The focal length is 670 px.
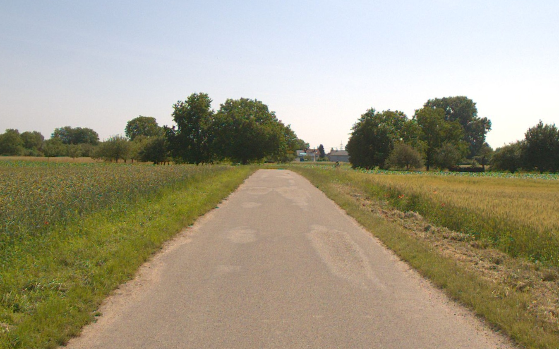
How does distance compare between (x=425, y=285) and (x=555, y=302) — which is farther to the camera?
(x=425, y=285)

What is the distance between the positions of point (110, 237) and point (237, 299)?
4780mm

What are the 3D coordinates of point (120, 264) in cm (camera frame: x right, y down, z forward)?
(-202, 109, 852)

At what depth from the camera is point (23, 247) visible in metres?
8.73

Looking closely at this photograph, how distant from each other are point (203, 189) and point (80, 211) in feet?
41.6

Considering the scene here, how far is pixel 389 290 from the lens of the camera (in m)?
7.91

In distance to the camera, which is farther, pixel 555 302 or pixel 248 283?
pixel 248 283

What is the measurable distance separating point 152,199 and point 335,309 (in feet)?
39.7

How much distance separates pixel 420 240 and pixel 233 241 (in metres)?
3.28

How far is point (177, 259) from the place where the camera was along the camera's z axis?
995 centimetres

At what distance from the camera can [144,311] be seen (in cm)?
670

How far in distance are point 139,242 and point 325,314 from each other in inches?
187

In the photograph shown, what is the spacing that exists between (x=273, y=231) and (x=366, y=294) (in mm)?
5910

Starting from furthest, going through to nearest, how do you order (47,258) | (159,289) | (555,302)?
(47,258)
(159,289)
(555,302)

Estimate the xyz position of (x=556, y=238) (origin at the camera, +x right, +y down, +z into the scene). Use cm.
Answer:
(383, 85, 926)

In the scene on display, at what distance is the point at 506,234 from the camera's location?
36.2 feet

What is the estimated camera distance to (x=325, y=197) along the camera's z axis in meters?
24.4

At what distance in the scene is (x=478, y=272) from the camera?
27.6 ft

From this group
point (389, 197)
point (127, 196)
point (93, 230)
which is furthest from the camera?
point (389, 197)

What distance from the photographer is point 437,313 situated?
6845 millimetres

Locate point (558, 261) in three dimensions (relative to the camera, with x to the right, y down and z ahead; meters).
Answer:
(3.54, 1.05, 8.51)

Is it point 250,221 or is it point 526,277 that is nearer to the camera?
point 526,277

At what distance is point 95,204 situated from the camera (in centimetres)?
1468
